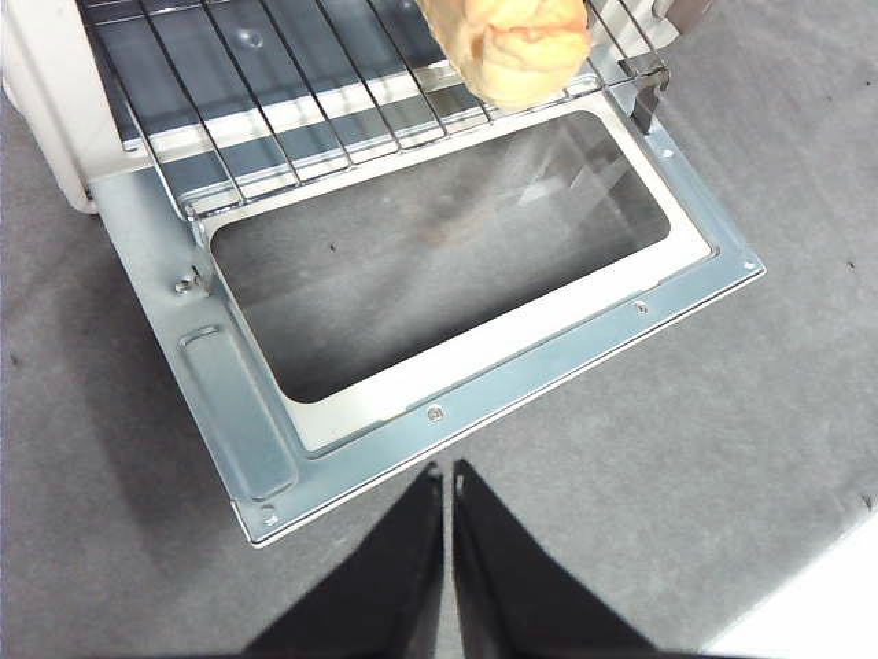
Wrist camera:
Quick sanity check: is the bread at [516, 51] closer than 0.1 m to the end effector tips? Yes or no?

No.

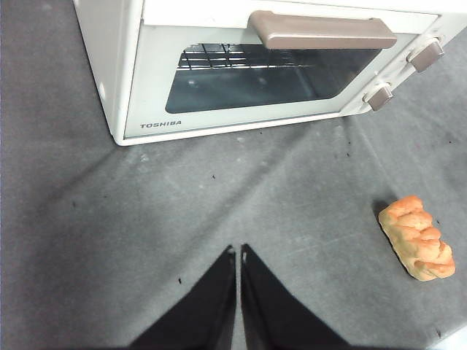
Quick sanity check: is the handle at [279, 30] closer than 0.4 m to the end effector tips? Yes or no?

Yes.

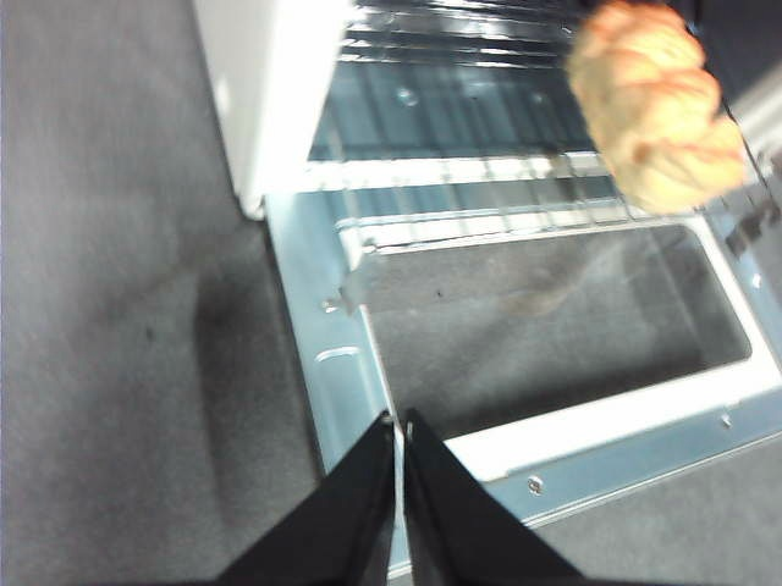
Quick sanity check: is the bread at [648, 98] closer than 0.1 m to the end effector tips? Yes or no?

No.

